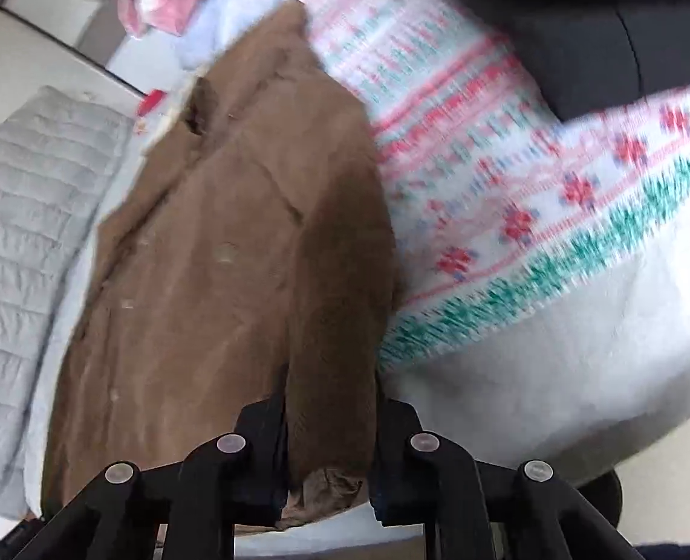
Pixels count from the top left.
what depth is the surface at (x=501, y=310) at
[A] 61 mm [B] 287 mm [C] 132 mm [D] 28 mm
[C] 132 mm
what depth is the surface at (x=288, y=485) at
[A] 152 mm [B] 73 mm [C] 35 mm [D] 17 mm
[B] 73 mm
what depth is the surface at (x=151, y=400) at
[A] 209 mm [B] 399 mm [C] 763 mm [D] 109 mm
[A] 209 mm
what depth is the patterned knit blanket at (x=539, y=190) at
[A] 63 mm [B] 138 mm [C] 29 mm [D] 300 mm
[B] 138 mm
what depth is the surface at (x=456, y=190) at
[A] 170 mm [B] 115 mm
[A] 170 mm
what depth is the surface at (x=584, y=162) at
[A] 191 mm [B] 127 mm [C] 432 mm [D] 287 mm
[B] 127 mm
